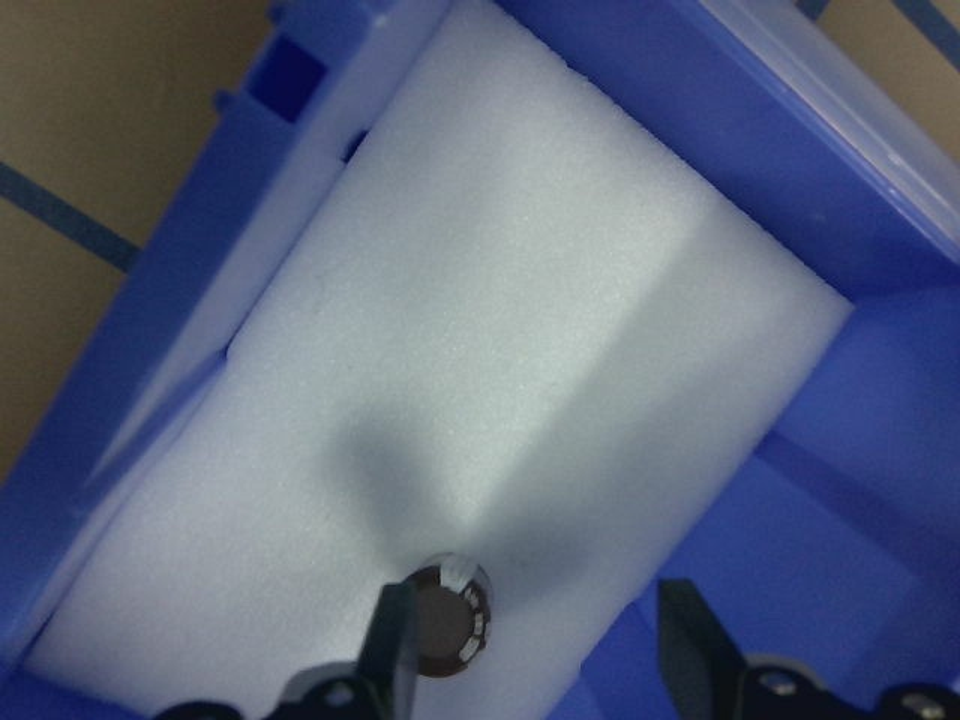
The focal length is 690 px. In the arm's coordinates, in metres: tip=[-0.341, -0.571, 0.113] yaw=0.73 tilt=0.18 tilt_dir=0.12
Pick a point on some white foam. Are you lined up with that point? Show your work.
White foam: at (495, 375)
Where the gripper would land: (479, 475)
Gap right in the picture ~ 0.007 m
Gap up in the picture ~ 0.036 m
Picture right, in the arm's axes = (cos(yaw), sin(yaw)) = (cos(0.73), sin(0.73)) = (0.745, 0.667)
Picture up, in the arm's axes = (-sin(yaw), cos(yaw)) = (-0.667, 0.745)
Move = gap right * picture right + gap up * picture up = 0.007 * (0.745, 0.667) + 0.036 * (-0.667, 0.745) = (-0.019, 0.031) m
Target = tip + move = (-0.341, -0.571) + (-0.019, 0.031) = (-0.360, -0.540) m
Length of the move = sqrt((-0.019)**2 + 0.031**2) = 0.036 m
Lined up (within 0.02 m)? 0.036 >= 0.02, so no
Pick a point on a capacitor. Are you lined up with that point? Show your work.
Capacitor: at (450, 615)
Where the gripper would land: (479, 475)
Gap right in the picture ~ -0.021 m
Gap up in the picture ~ 0.013 m (measured in the arm's xy plane; from this camera angle, the point appears below the landing spot)
Picture right, in the arm's axes = (cos(yaw), sin(yaw)) = (cos(0.73), sin(0.73)) = (0.745, 0.667)
Picture up, in the arm's axes = (-sin(yaw), cos(yaw)) = (-0.667, 0.745)
Move = gap right * picture right + gap up * picture up = -0.021 * (0.745, 0.667) + 0.013 * (-0.667, 0.745) = (-0.024, -0.004) m
Target = tip + move = (-0.341, -0.571) + (-0.024, -0.004) = (-0.365, -0.575) m
Length of the move = sqrt((-0.024)**2 + (-0.004)**2) = 0.024 m
Lined up (within 0.02 m)? 0.024 >= 0.02, so no
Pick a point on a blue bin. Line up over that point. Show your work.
Blue bin: at (840, 180)
Where the gripper would land: (479, 475)
Gap right in the picture ~ 0.099 m
Gap up in the picture ~ 0.099 m
Picture right, in the arm's axes = (cos(yaw), sin(yaw)) = (cos(0.73), sin(0.73)) = (0.745, 0.667)
Picture up, in the arm's axes = (-sin(yaw), cos(yaw)) = (-0.667, 0.745)
Move = gap right * picture right + gap up * picture up = 0.099 * (0.745, 0.667) + 0.099 * (-0.667, 0.745) = (0.008, 0.140) m
Target = tip + move = (-0.341, -0.571) + (0.008, 0.140) = (-0.333, -0.431) m
Length of the move = sqrt(0.008**2 + 0.140**2) = 0.140 m
Lined up before moving (within 0.02 m)? 0.140 >= 0.02, so no
